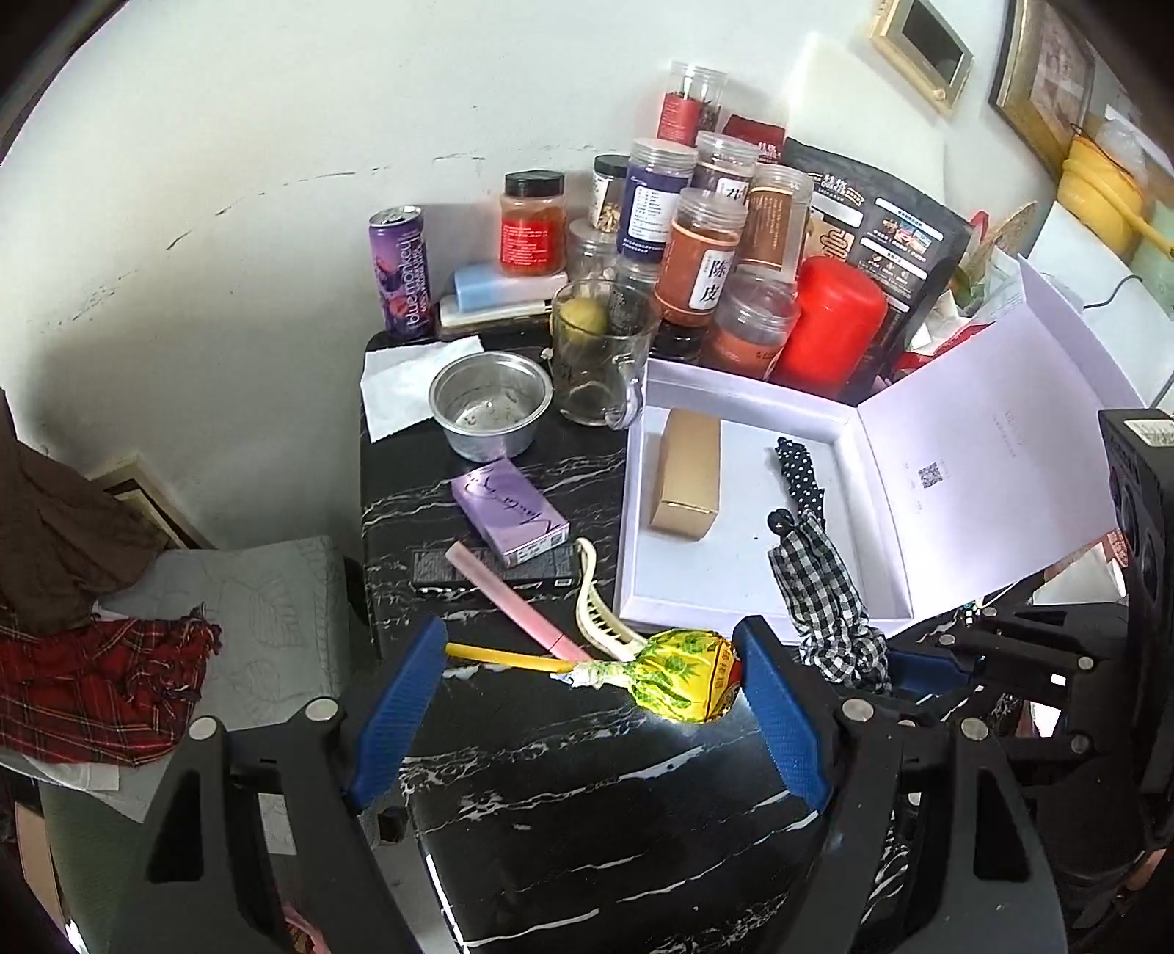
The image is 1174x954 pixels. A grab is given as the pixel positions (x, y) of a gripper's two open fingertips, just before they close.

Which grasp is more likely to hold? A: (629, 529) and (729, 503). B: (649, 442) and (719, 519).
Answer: A

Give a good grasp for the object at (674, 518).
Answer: [[642, 473], [721, 492]]

